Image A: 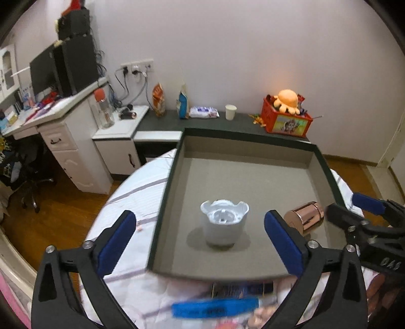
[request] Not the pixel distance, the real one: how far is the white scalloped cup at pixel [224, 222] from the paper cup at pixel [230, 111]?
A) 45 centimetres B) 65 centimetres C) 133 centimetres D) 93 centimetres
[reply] D
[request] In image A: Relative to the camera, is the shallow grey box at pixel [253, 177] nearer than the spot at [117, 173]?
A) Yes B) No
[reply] A
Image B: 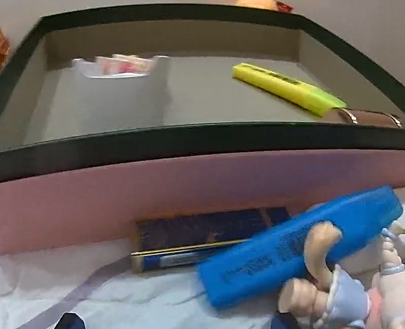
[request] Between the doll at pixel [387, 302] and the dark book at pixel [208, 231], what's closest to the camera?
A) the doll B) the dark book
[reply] A
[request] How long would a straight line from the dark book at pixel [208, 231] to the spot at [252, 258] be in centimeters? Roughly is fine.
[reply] 3 centimetres
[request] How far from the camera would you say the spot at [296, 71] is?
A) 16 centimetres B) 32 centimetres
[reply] B
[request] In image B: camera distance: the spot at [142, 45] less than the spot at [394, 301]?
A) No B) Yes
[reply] A
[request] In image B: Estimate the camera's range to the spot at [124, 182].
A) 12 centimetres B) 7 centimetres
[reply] A
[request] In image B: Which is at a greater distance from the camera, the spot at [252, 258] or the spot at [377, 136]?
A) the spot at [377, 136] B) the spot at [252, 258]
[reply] A
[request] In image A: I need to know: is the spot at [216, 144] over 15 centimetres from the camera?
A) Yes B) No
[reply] A
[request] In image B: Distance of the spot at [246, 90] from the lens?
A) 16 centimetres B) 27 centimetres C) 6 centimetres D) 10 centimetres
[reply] B
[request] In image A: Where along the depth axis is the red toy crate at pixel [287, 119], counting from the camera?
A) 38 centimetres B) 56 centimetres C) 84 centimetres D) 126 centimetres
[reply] C
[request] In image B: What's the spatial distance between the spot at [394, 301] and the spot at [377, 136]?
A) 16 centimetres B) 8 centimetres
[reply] B
